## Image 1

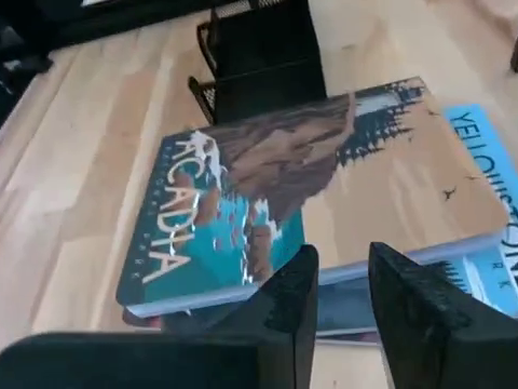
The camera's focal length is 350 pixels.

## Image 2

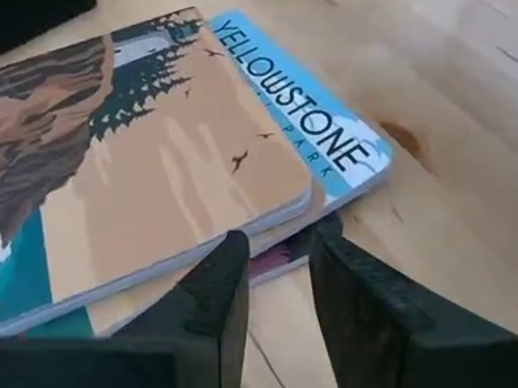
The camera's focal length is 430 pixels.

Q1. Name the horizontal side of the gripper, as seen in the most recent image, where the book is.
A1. Left.

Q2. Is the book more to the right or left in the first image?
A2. Right.

